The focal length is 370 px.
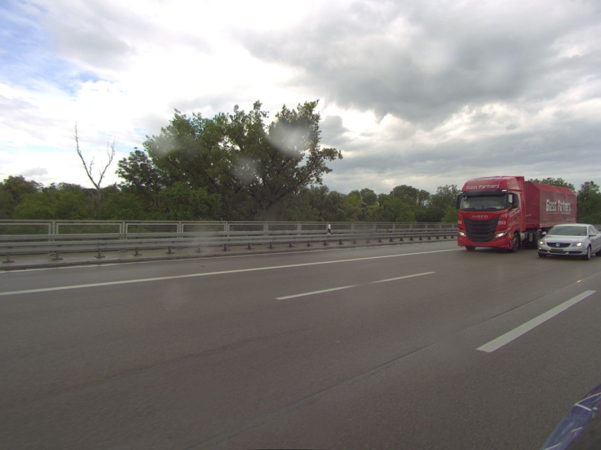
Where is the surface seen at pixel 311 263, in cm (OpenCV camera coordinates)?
(36, 130, 1322)

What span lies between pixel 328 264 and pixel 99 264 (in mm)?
7743

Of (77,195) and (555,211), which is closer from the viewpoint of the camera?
(555,211)

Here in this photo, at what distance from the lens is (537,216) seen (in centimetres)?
2185

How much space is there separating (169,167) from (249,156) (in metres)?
13.8

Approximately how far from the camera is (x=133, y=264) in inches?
486

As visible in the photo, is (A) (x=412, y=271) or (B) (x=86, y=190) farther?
(B) (x=86, y=190)

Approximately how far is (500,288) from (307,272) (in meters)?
4.86

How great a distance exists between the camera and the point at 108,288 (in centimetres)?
792

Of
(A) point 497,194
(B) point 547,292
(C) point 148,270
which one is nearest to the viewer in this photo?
(B) point 547,292

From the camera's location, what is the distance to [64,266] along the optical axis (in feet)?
38.8

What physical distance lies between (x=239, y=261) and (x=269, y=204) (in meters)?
22.6

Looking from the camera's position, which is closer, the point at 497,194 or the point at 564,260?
the point at 564,260

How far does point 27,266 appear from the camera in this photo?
36.7 feet

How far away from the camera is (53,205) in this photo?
86.6 ft

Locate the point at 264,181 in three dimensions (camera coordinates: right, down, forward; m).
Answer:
(-3.69, -4.25, 37.66)

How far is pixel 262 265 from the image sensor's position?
1246 centimetres

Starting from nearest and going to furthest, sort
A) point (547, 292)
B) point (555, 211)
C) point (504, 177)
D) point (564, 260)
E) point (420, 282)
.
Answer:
point (547, 292)
point (420, 282)
point (564, 260)
point (504, 177)
point (555, 211)

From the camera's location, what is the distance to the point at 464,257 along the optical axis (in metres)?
15.4

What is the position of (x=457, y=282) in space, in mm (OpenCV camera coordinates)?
(3832, 1352, 9300)

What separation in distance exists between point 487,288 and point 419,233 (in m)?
20.1

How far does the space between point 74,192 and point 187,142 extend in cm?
1098

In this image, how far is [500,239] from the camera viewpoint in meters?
18.6
